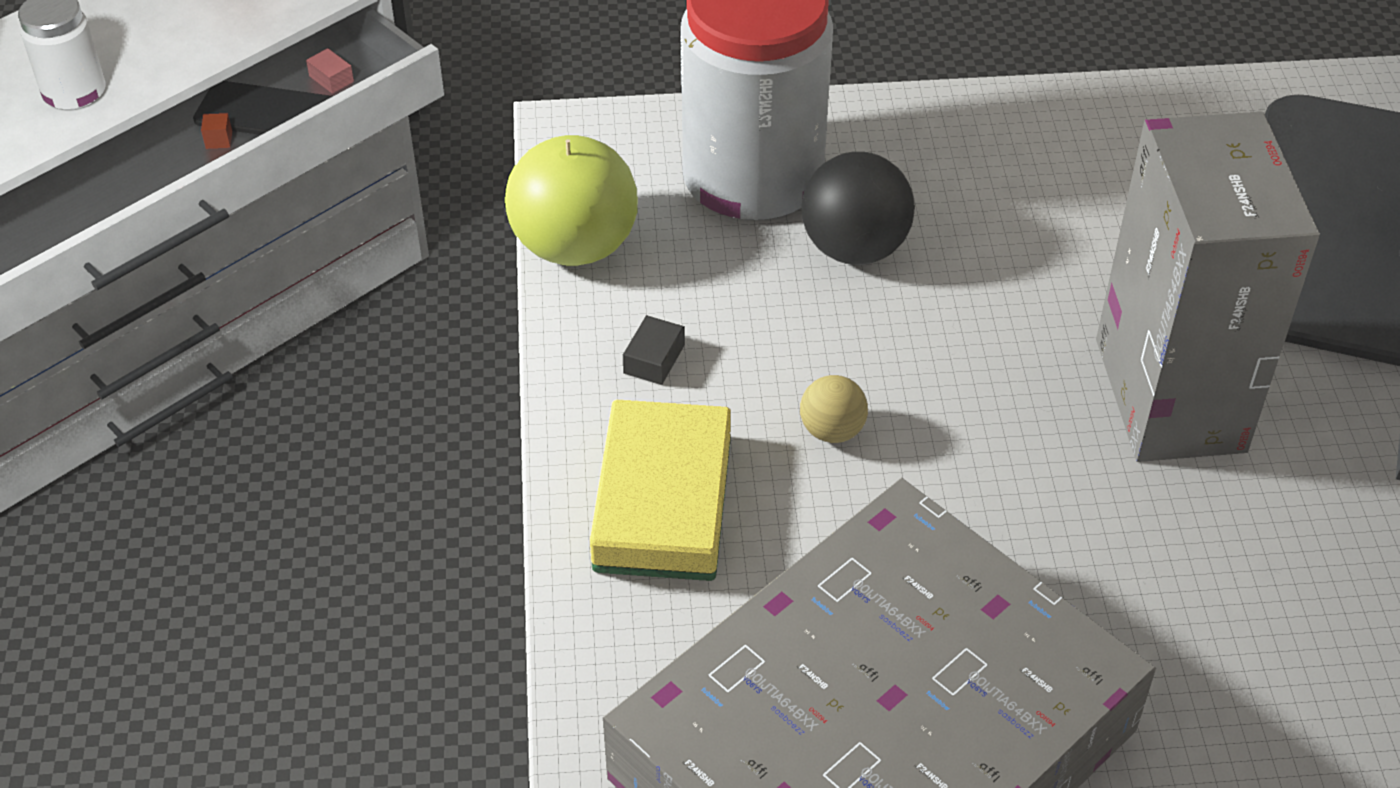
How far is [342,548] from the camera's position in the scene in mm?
2154

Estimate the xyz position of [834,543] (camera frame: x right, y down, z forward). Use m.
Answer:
(0.066, 0.073, 0.938)

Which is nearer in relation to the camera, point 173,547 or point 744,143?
point 744,143

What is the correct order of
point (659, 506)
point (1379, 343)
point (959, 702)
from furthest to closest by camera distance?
point (1379, 343), point (659, 506), point (959, 702)

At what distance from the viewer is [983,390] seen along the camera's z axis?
1081 millimetres

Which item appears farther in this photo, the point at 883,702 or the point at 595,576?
the point at 595,576

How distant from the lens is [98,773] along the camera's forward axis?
77.27 inches

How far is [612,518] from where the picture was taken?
3.238 ft

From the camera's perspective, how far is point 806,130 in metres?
1.127

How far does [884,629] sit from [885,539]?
0.053m

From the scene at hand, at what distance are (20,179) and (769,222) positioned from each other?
1.070 metres

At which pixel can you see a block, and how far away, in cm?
(653, 349), 107.8 cm

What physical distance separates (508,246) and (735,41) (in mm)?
1431

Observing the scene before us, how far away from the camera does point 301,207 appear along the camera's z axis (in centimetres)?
223.5

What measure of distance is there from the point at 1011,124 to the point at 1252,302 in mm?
313

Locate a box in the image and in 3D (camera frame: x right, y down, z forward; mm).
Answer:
(1203, 284), at (248, -54, 944)

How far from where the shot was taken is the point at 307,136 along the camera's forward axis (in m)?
2.035

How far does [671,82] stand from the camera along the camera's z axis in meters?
2.698

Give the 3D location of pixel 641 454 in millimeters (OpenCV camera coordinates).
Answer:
(-31, 32, 1016)
